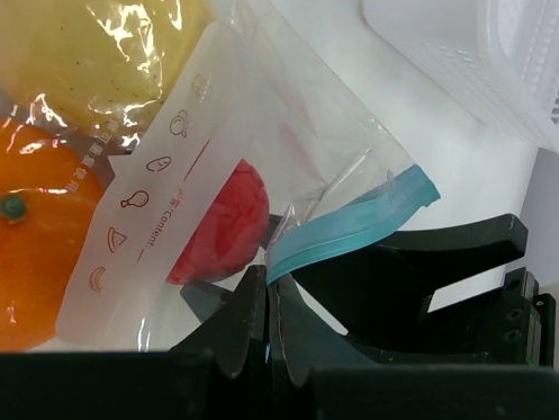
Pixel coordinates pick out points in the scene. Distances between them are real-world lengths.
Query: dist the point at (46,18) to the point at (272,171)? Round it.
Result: 15 centimeters.
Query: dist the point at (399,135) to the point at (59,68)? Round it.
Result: 28 centimeters.
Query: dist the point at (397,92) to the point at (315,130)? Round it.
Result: 10 centimeters.
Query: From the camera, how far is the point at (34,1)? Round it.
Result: 15 centimeters.
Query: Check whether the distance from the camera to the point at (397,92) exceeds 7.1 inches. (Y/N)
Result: Y.
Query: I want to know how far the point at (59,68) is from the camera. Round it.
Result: 16 centimeters.
